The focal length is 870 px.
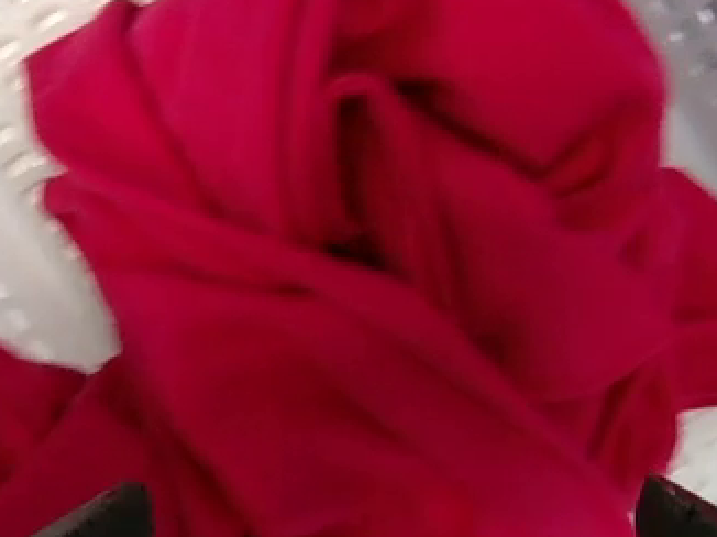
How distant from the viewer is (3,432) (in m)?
0.184

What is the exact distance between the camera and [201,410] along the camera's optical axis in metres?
0.200

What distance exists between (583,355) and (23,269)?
0.166 metres

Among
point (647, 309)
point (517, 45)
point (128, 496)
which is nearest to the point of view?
point (128, 496)

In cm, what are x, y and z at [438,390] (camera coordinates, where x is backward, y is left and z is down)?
(-19.7, -1.9, 2.8)

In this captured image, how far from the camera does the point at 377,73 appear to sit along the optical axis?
0.629ft

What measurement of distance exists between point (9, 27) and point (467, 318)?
16.0 cm

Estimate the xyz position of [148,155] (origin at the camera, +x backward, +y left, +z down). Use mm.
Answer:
(-211, 49, -26)

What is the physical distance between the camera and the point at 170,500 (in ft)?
0.664

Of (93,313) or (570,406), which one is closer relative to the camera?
(570,406)

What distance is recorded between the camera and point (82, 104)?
222 millimetres

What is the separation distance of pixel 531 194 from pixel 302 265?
5.3 cm

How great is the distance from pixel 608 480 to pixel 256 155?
118 millimetres

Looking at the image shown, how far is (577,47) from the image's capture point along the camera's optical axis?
7.30 inches

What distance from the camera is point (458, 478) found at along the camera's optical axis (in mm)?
201

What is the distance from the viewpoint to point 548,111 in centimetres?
18.9

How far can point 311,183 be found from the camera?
19.1 centimetres

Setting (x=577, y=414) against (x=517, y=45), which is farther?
(x=577, y=414)

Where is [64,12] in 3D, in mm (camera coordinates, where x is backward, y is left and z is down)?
(-261, 84, -73)

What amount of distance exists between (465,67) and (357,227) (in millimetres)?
41

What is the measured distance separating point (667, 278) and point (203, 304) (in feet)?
0.377

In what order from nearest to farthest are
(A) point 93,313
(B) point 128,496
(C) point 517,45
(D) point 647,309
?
(B) point 128,496, (C) point 517,45, (D) point 647,309, (A) point 93,313
